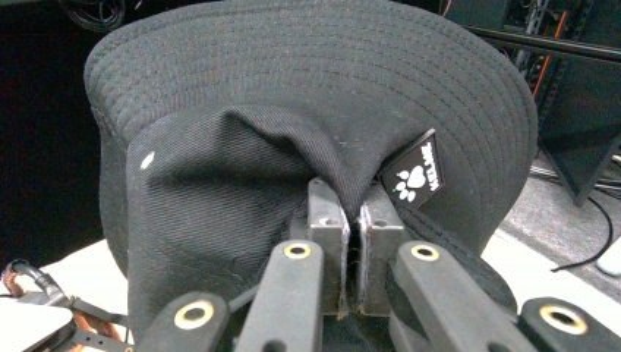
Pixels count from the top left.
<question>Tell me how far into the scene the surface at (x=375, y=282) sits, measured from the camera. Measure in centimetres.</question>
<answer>8.0 cm</answer>
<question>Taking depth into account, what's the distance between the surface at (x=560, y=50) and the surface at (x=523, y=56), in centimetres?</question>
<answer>71.9 cm</answer>
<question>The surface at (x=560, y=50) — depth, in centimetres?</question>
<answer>92.9 cm</answer>
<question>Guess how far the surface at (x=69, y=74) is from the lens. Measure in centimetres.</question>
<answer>91.5 cm</answer>
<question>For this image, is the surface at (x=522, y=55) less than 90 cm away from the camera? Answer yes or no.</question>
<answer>no</answer>
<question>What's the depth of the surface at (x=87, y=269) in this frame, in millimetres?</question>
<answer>521 mm</answer>
